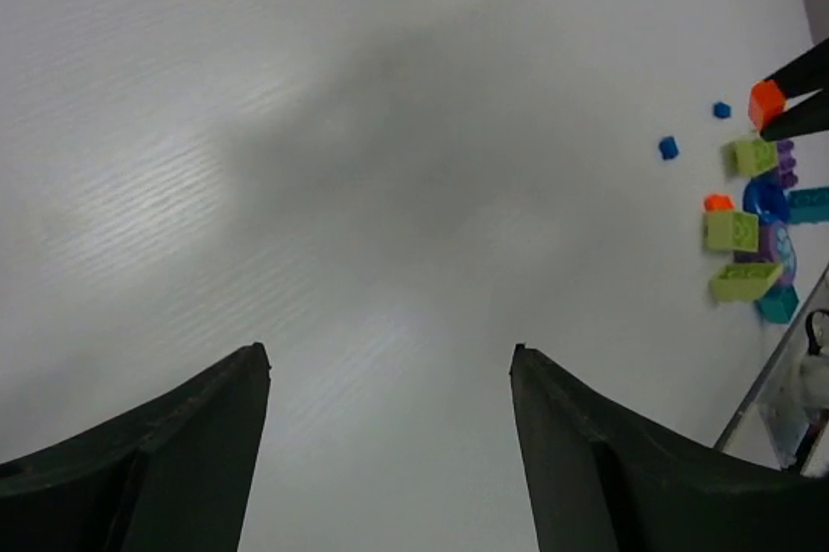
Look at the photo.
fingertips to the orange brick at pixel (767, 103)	0.177 m
